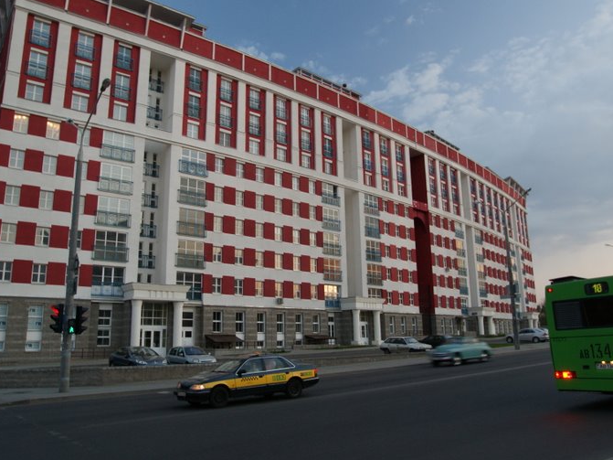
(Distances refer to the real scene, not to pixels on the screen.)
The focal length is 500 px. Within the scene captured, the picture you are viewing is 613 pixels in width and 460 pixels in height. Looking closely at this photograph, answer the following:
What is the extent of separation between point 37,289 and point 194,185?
627 inches

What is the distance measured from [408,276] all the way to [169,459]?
59810 millimetres

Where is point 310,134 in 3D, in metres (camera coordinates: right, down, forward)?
(0.43, -11.12, 58.64)

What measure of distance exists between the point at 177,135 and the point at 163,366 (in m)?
27.1

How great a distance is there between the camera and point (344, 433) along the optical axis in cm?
973

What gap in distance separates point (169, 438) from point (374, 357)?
2565 cm

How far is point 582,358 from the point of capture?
11503 mm

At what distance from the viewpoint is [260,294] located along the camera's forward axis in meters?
49.9

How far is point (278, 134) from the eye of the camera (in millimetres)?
55225

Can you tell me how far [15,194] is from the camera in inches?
1502

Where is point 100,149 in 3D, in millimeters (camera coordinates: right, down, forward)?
(-17330, -6800, 42462)

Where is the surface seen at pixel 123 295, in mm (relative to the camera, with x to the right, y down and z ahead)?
(-15063, 5401, 41675)

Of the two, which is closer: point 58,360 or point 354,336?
point 58,360

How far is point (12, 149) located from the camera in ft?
126

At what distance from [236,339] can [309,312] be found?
10.0 metres

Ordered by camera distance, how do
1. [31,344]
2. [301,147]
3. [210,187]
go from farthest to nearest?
1. [301,147]
2. [210,187]
3. [31,344]

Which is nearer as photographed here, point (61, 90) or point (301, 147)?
point (61, 90)

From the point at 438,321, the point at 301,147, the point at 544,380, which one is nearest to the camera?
the point at 544,380

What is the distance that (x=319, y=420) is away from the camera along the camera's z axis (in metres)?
11.5

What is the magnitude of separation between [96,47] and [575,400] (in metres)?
45.0

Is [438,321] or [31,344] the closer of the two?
[31,344]

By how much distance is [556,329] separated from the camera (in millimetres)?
12177

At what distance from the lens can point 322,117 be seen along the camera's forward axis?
198 feet
